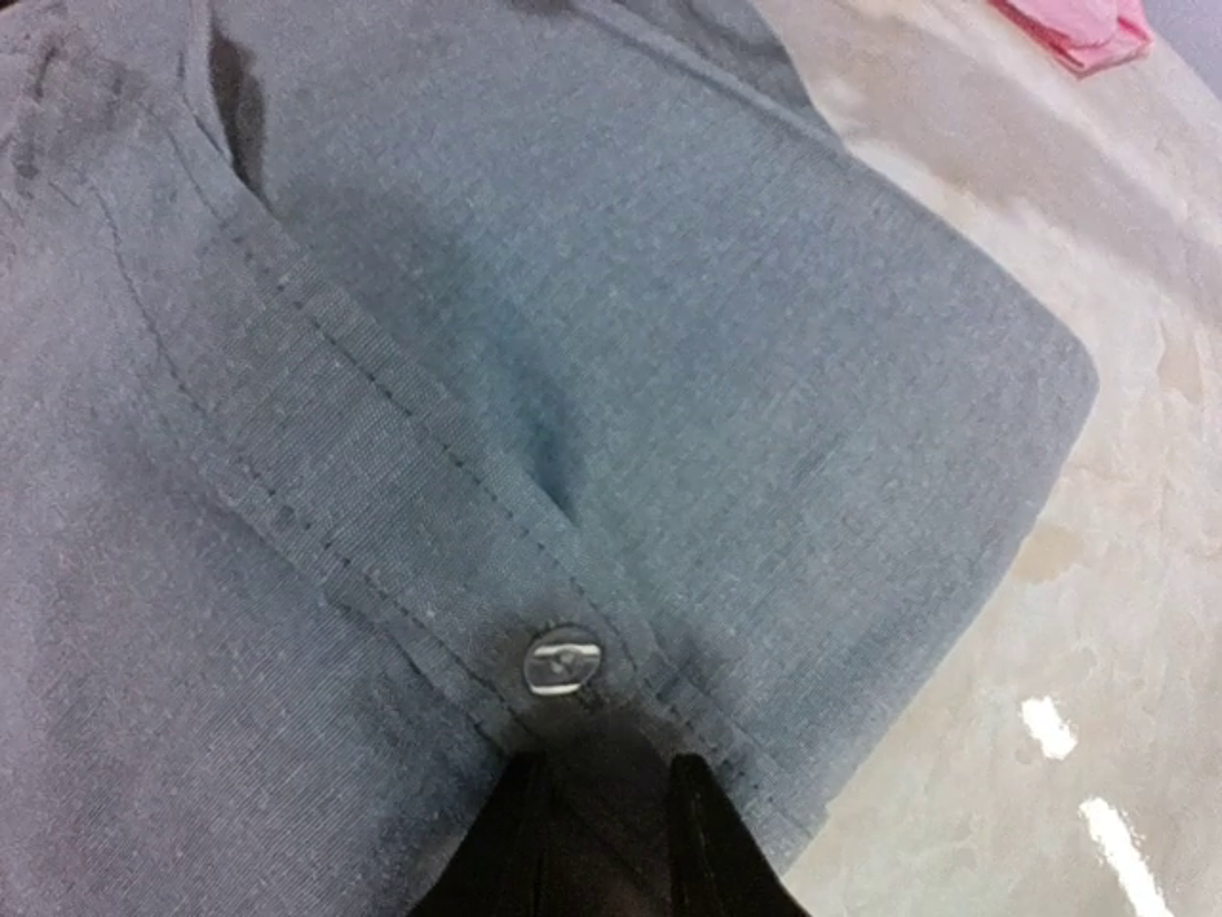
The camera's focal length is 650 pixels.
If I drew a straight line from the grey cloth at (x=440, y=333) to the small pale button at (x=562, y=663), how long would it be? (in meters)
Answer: Approx. 0.063m.
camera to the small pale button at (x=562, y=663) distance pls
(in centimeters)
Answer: Approx. 10.4cm.
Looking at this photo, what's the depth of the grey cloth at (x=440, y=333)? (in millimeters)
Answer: Approx. 117mm.
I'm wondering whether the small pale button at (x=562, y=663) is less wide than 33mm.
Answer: Yes.
